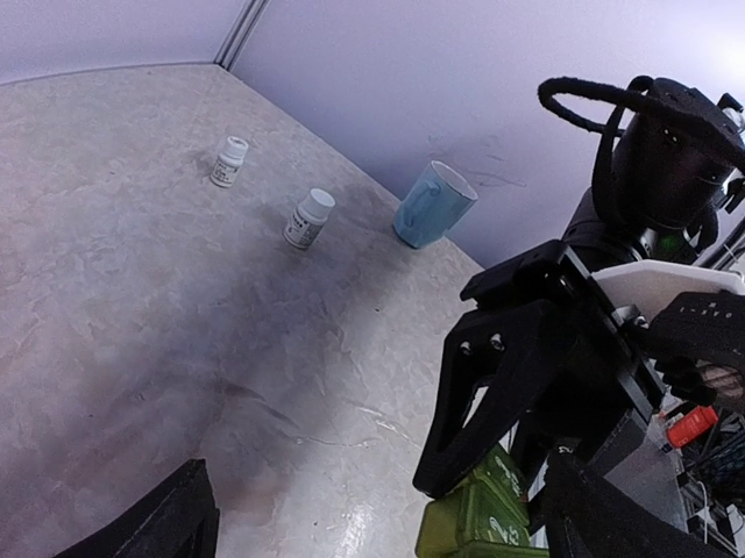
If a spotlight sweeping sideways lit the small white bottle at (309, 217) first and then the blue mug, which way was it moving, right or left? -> Right.
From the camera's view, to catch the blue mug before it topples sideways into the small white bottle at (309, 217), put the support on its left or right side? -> Left.
